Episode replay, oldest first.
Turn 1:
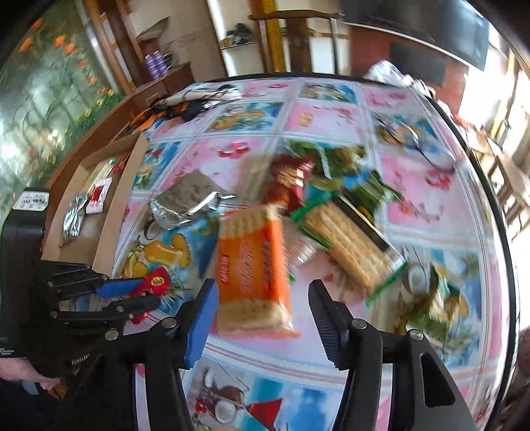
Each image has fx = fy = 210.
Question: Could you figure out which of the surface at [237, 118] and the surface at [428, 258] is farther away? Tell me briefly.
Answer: The surface at [237, 118] is further away.

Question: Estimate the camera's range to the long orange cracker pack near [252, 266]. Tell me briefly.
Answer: About 14.7 centimetres.

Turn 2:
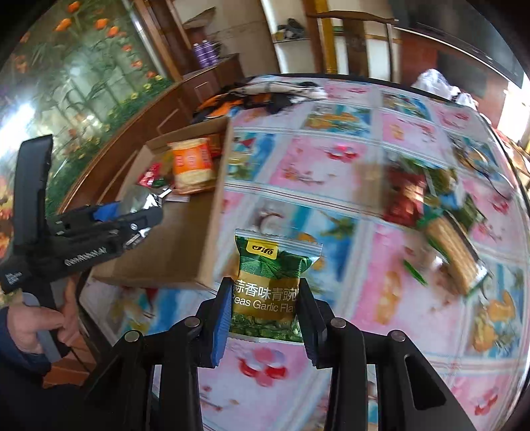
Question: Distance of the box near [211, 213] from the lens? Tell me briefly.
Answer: Estimated at 22.2 centimetres.

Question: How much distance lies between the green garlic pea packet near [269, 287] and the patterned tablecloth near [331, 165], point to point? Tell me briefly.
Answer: My estimate is 22.1 centimetres.

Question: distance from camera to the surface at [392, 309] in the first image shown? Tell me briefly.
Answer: I'd estimate 14.0 centimetres.

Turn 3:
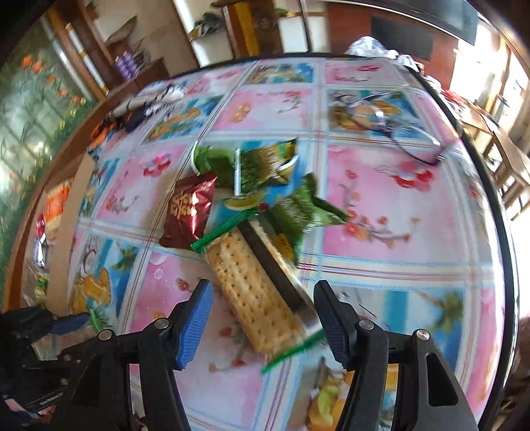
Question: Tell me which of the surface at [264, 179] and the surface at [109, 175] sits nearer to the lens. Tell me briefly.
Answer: It's the surface at [264, 179].

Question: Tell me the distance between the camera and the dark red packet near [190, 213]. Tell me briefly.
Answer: It's about 15.6 centimetres away.

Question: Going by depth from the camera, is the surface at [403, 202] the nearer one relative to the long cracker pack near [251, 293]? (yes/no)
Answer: No.

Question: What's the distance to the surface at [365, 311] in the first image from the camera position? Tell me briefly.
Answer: The depth is 14.6 centimetres.

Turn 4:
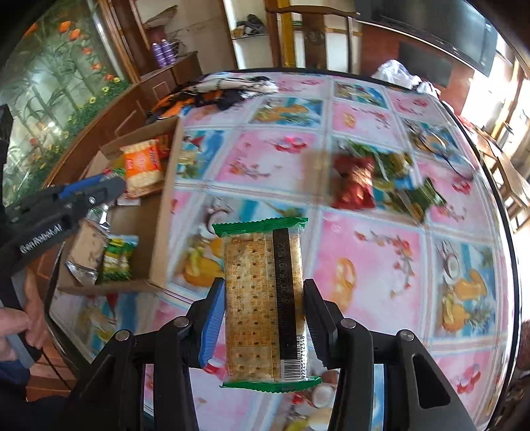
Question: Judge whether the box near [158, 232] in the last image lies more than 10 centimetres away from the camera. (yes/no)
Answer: Yes.

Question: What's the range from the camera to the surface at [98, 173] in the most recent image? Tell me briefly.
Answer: The depth is 31.4 centimetres.

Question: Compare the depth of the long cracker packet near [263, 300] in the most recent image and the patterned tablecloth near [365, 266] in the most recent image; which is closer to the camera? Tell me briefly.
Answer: Pretty sure it's the long cracker packet.

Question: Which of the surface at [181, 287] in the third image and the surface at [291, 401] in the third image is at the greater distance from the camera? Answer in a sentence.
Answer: The surface at [181, 287] in the third image is the more distant one.

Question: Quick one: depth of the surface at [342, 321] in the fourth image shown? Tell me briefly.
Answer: Roughly 7.2 centimetres.

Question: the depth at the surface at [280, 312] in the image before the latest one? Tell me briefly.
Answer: Its depth is about 11.3 centimetres.

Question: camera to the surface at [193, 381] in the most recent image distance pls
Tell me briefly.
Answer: That's 14.2 centimetres.

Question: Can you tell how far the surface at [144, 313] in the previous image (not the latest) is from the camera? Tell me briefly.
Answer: Approximately 14.5 centimetres.

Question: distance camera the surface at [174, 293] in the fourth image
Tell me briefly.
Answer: Its depth is about 19.5 centimetres.

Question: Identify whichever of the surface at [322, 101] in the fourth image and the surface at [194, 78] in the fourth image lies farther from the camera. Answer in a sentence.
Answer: The surface at [194, 78] in the fourth image is the farther one.

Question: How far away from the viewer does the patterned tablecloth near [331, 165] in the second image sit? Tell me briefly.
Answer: That's 27.6 centimetres.

